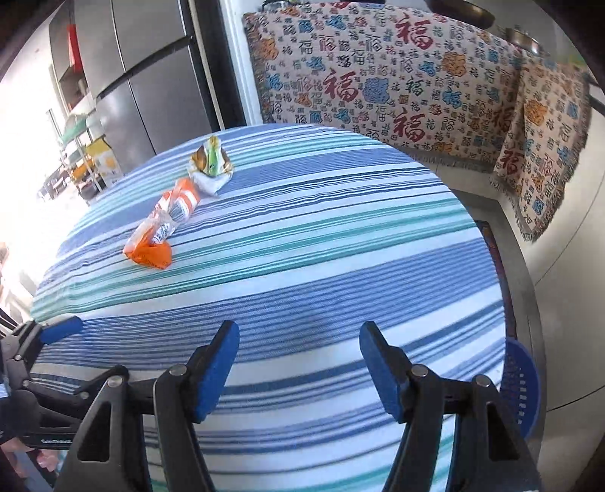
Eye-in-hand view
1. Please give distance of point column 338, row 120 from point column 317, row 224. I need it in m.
0.698 m.
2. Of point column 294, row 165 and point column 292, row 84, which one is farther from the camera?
Point column 292, row 84.
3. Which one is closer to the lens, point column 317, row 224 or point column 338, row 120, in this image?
Point column 317, row 224.
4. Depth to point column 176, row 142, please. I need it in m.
0.872 m.
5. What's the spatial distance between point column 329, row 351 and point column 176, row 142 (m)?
1.120 m.
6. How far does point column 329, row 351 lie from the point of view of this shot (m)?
0.146 m.
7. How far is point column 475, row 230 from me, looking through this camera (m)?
0.199 m.
